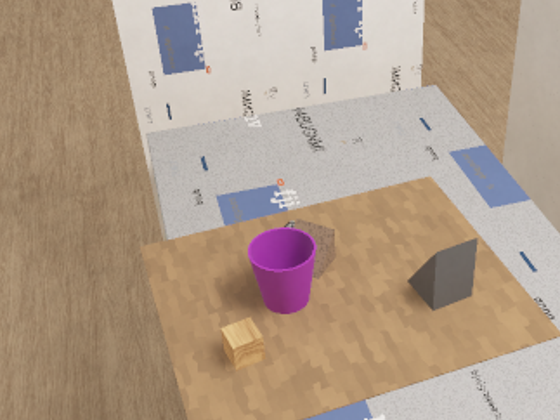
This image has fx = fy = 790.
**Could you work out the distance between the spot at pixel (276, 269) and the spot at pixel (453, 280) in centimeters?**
22

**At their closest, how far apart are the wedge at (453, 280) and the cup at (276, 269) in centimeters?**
13

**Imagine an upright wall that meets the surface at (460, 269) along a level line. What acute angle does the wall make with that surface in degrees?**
0

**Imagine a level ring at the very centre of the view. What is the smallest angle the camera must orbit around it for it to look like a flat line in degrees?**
37

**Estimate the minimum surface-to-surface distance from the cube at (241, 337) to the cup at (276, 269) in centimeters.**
4

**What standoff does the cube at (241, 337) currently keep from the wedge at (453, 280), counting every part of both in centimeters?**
21

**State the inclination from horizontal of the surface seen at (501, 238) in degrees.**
0

